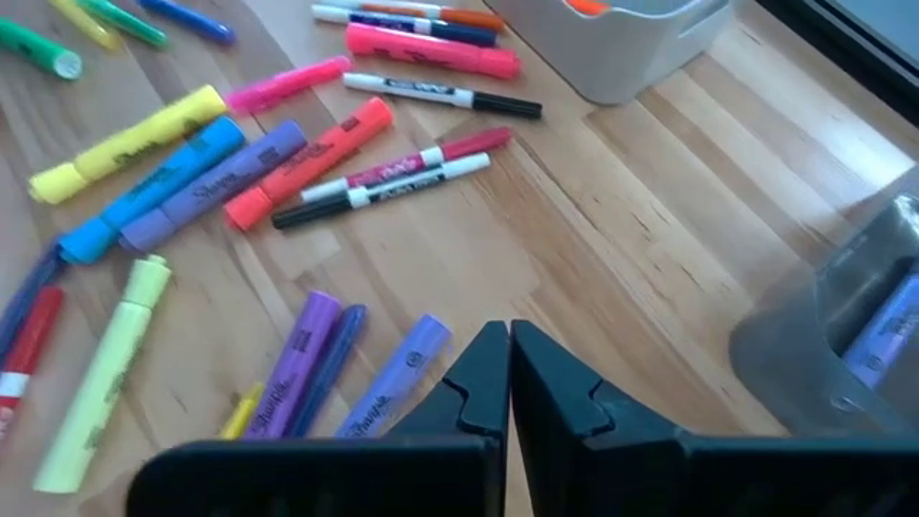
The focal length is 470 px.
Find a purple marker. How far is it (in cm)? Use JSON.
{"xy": [305, 345], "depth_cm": 24.0}
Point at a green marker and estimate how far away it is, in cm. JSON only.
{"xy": [59, 59], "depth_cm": 30.8}
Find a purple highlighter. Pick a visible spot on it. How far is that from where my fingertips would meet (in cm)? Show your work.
Where the fingertips would meet: at (514, 339), depth ≈ 10.9 cm
Purple highlighter: at (256, 160), depth ≈ 28.2 cm
Ahead = object depth − fingertip depth = 28.2 − 10.9 = 17.3 cm
Right of the fingertips ≈ -14.0 cm
Down from the fingertips ≈ -7.9 cm
Straight-line distance = √(ahead² + right² + down²) = √(17.3² + (-14.0)² + (-7.9)²) = 23.6 cm
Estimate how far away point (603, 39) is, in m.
0.268
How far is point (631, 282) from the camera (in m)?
0.274
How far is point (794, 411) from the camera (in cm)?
23.4
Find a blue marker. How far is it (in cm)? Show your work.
Position in the image: (218, 141)
Edges: (65, 259), (237, 127)
Size in pixels = √((237 − 65)² + (259 − 127)²) = 217 px
Physical size ≈ 12.1 cm
Distance from the camera = focal length × physical size / size in pixels = 470 × 12.1 / 217 = 26.2 cm
